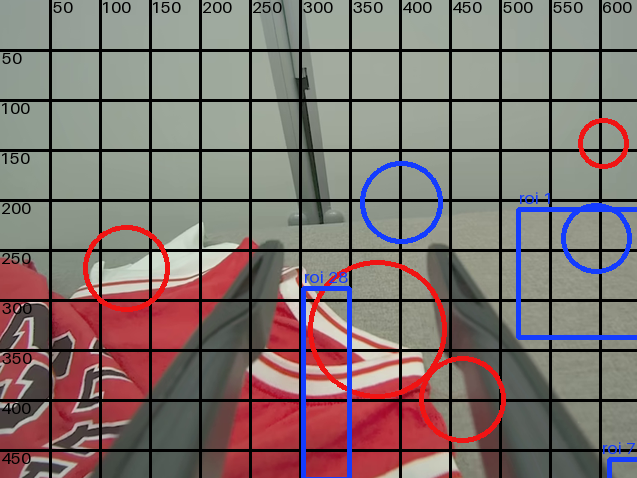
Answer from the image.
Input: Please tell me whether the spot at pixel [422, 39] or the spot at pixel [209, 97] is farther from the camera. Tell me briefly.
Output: I think the spot at pixel [209, 97].
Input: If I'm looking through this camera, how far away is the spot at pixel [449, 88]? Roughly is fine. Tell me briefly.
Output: About 568 mm from the camera.
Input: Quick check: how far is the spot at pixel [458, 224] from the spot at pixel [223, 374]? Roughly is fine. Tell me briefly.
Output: Looks like 348 mm.
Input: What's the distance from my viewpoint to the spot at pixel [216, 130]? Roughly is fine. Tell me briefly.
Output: The spot at pixel [216, 130] sits about 660 mm away.
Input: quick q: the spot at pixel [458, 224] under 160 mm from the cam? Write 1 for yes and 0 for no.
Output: 0
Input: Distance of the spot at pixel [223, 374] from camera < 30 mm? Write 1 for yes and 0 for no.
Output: 0
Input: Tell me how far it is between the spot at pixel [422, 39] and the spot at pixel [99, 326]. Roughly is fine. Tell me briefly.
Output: My estimate is 549 mm.
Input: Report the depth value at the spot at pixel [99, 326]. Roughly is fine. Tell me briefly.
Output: Its depth is about 280 mm.
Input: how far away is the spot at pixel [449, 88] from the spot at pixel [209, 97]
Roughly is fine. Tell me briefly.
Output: approx 396 mm
